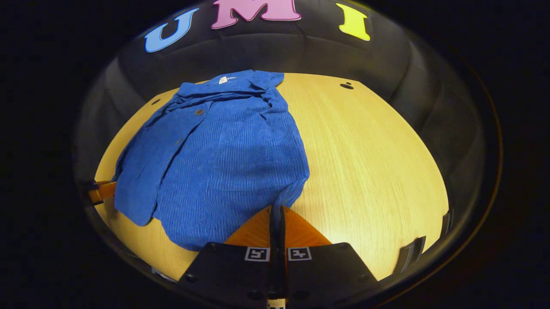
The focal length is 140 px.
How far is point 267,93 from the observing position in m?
0.30

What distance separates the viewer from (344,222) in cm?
12.8

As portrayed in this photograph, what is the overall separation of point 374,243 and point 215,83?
2.051 ft

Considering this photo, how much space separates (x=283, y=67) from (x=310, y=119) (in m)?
0.43

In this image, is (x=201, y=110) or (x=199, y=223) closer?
(x=199, y=223)

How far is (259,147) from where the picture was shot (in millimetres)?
195

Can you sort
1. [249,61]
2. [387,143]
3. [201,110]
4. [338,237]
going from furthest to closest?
[249,61]
[201,110]
[387,143]
[338,237]

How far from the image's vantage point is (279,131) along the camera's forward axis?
0.22 m

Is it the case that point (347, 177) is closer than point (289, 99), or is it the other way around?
point (347, 177)

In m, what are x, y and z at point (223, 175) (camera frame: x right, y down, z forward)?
(-0.068, 0.025, 0.167)

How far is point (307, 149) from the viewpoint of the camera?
200mm

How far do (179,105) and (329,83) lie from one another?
1.634ft

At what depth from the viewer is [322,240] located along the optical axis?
0.08 meters

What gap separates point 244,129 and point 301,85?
0.29m

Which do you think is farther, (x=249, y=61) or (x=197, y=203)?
(x=249, y=61)

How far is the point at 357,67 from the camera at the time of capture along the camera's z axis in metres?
0.41

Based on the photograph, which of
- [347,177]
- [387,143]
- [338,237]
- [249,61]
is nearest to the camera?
[338,237]

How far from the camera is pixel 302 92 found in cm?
33.6

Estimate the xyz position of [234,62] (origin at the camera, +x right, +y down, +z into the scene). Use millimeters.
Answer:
(-184, -481, 446)

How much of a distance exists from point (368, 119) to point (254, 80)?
30.4 cm

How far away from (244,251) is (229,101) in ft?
1.09

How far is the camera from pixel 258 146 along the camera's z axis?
0.648 ft

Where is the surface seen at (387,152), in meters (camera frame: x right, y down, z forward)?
(0.204, -0.012, 0.191)
